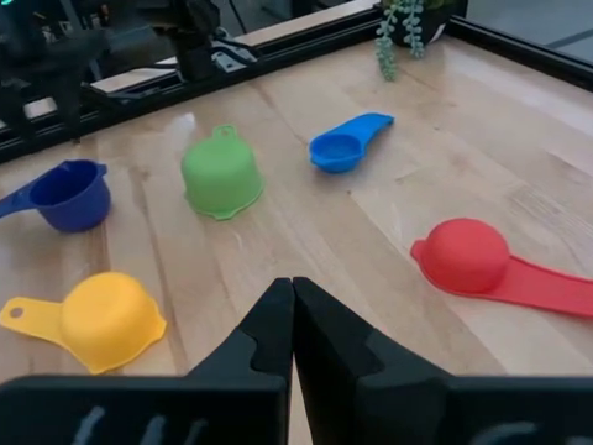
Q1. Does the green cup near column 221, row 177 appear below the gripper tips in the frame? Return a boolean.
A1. false

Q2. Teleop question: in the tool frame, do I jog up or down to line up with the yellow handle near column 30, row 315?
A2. down

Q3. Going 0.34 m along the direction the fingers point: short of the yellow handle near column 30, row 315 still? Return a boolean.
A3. false

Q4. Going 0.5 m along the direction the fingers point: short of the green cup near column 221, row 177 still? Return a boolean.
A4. false

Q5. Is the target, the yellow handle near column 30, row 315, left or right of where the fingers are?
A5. left

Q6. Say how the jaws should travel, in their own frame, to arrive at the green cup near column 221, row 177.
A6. left by 0.04 m, down by 0.03 m, forward by 0.26 m

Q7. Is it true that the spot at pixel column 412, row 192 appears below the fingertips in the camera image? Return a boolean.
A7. false

